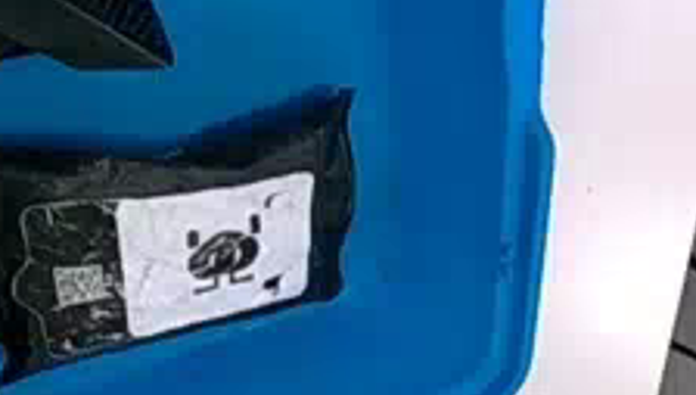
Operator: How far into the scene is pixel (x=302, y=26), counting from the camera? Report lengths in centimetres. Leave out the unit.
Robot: 24.7
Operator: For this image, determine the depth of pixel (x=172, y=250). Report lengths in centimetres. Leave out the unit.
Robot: 22.4
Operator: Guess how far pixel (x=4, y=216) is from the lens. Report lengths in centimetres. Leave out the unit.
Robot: 20.5
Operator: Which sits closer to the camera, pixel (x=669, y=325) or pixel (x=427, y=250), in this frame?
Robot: pixel (x=427, y=250)
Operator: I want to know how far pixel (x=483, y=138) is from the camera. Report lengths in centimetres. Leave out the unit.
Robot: 23.0
